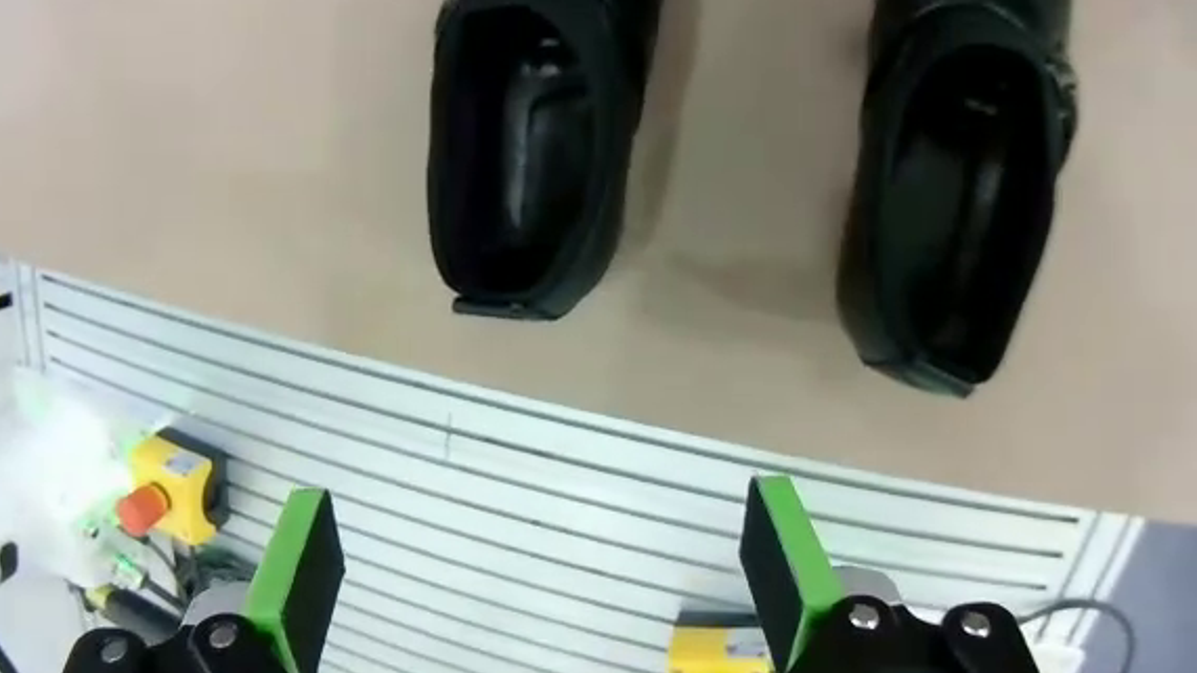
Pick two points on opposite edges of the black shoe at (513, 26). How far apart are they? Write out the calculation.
Physical size ~ 7.3 cm
Edge pixels: (440, 11), (649, 54)
Apparent size = sqrt((649 - 440)**2 + (54 - 11)**2) = 213 px
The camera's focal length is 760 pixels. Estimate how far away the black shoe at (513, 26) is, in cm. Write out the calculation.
Depth = focal length * physical size / apparent size = 760 * 7.3 / 213 = 26.0 cm
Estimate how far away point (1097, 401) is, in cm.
28.2
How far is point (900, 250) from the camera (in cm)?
22.8
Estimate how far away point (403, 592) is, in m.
0.622
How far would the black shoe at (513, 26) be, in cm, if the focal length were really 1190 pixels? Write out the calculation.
Depth = focal length * physical size / apparent size = 1190 * 7.3 / 213 = 40.8 cm
